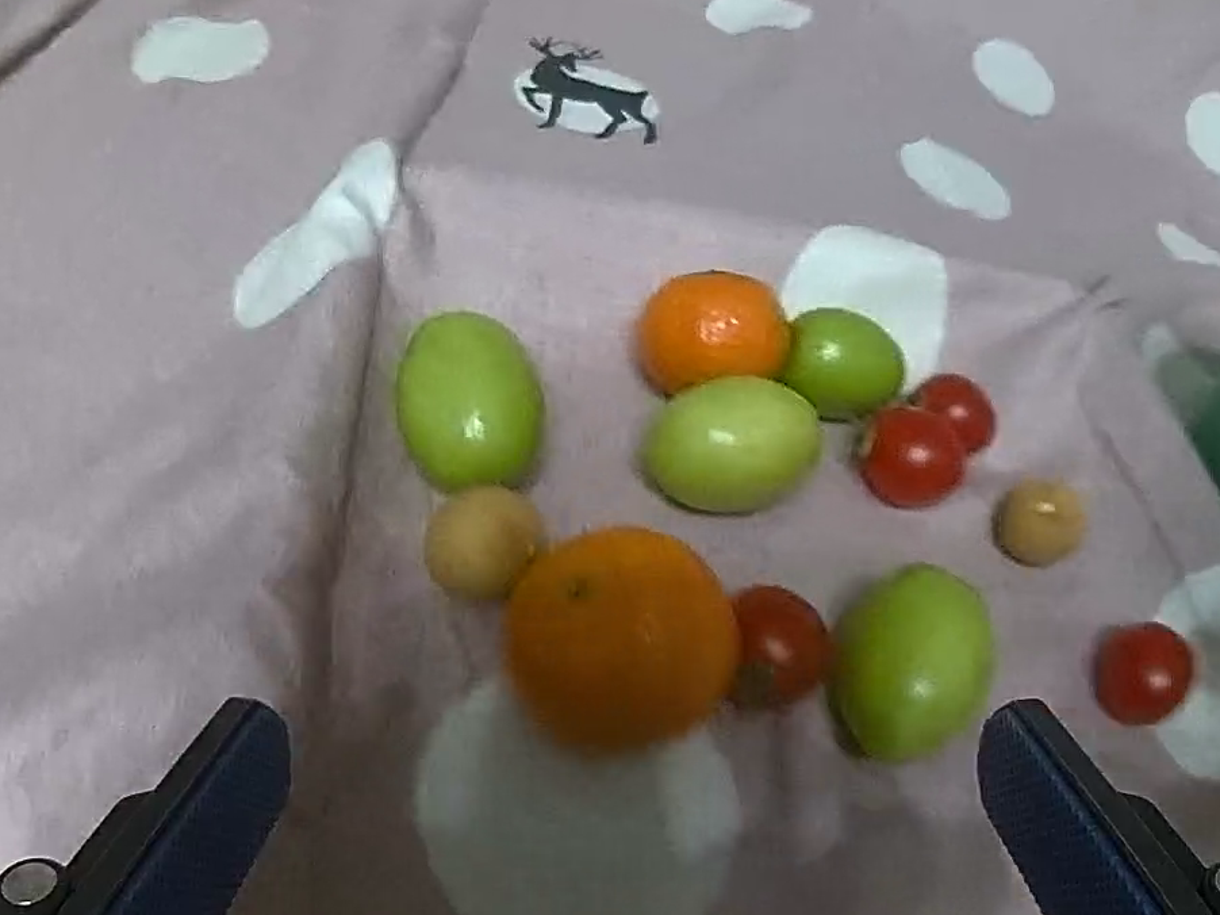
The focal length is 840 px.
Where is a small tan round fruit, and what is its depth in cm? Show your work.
Location: (482, 538)
Opposite edges: (443, 588), (518, 493)
Size in the image = sqrt((518 - 443)^2 + (588 - 493)^2) = 121 px
Real size: about 2.7 cm
Distance = focal length * real size / size in the image = 840 * 2.7 / 121 = 18.7 cm
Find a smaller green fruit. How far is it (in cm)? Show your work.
Location: (843, 366)
Opposite edges: (833, 419), (856, 312)
Size in the image = sqrt((856 - 833)^2 + (419 - 312)^2) = 109 px
Real size: about 3.4 cm
Distance = focal length * real size / size in the image = 840 * 3.4 / 109 = 26.2 cm
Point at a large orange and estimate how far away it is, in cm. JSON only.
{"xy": [625, 640], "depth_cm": 14.7}
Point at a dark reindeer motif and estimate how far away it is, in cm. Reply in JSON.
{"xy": [549, 79], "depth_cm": 36.5}
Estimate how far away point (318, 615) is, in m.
0.153
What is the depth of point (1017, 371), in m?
0.280
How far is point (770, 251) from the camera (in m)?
0.270
